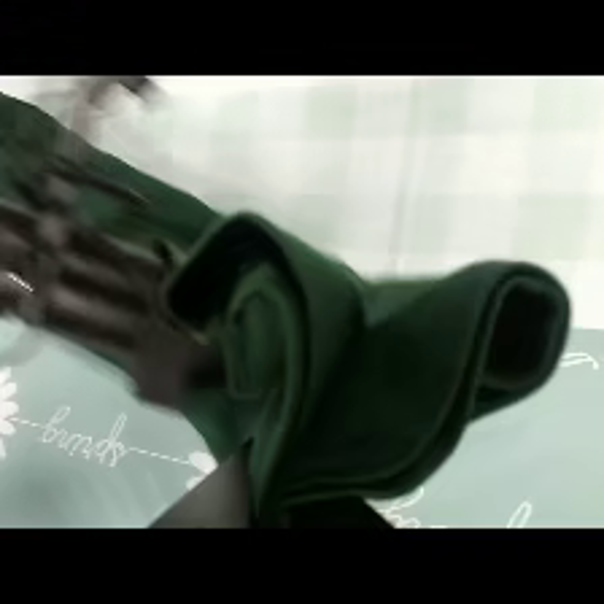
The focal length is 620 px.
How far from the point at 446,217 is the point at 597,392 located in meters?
0.143

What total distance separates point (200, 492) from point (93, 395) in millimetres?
417

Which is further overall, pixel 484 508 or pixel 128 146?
pixel 128 146

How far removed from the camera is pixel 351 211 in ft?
1.453

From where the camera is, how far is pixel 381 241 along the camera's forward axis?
0.431m

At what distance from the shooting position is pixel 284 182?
470 mm

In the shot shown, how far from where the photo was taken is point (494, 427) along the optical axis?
38.7 cm

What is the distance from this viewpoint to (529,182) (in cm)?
39.0

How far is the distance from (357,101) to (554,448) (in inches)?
10.72

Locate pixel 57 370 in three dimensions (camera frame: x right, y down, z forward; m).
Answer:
(-0.186, 0.032, 0.564)

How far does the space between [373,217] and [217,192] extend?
0.440 feet

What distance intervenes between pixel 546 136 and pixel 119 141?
1.131 feet

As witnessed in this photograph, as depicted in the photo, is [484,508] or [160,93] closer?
[484,508]

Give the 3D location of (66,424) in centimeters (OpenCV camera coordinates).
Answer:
(-17.6, 8.0, 55.4)

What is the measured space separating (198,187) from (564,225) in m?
0.274

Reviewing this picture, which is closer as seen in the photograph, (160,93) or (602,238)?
(602,238)

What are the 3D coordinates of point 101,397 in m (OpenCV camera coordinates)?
(-0.141, 0.054, 0.539)

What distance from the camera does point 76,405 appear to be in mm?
551

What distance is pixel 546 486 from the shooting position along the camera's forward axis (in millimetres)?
372

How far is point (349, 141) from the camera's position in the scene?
17.70 inches

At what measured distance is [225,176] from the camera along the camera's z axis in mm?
495
